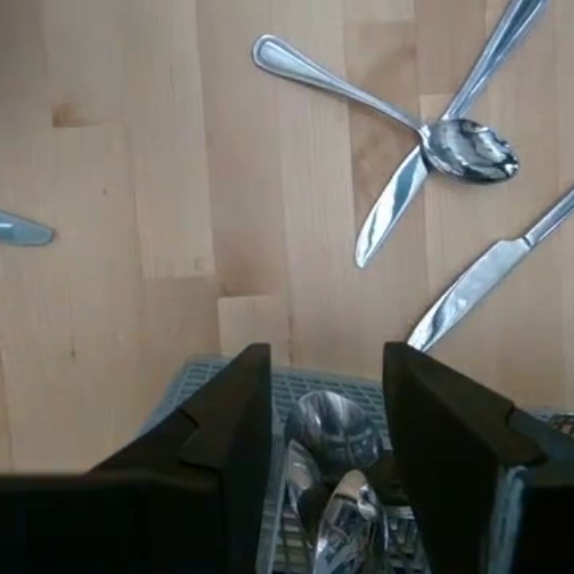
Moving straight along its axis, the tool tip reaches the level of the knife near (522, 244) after 24 cm.
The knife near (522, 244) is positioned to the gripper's right.
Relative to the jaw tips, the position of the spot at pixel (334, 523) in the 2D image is lower.
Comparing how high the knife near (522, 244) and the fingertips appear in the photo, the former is higher.
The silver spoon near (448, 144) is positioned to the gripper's right.
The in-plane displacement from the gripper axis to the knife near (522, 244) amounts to 15 cm to the right and 4 cm down.
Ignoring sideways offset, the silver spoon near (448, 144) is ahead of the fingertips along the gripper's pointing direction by 24 cm.
